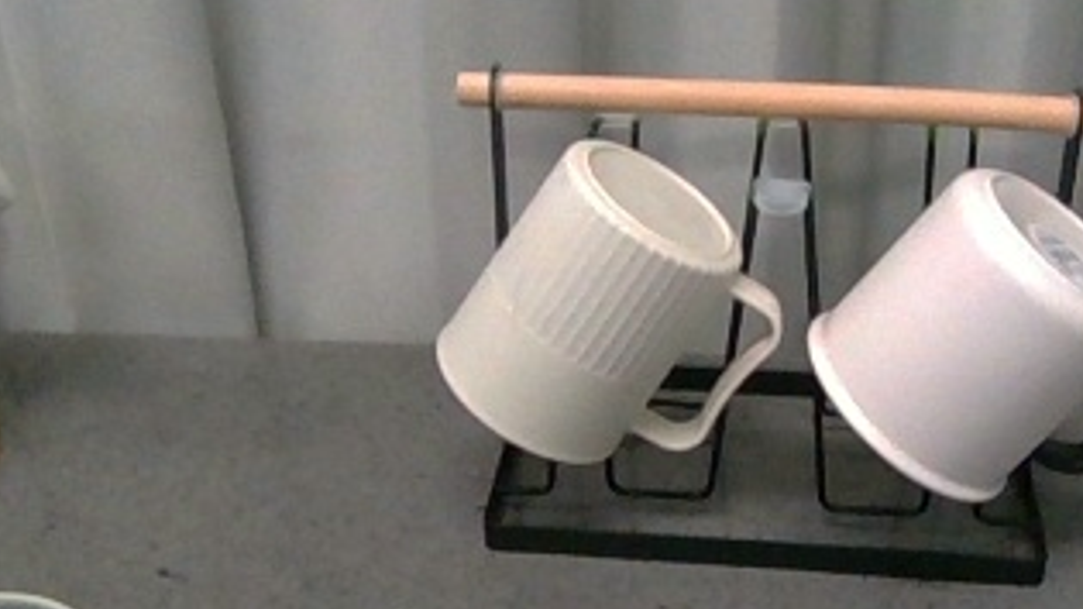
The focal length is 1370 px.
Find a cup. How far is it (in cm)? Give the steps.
Location: (613, 276)
Endpoints: (524, 445), (707, 200)
Size in the image = √((707 − 524)² + (445 − 200)²) = 306 px
Physical size ≈ 11.4 cm
Depth = focal length × physical size ÷ size in the image = 1370 × 11.4 ÷ 306 = 51.0 cm
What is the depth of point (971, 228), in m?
0.461
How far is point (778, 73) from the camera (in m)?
0.621
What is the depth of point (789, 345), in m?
0.598
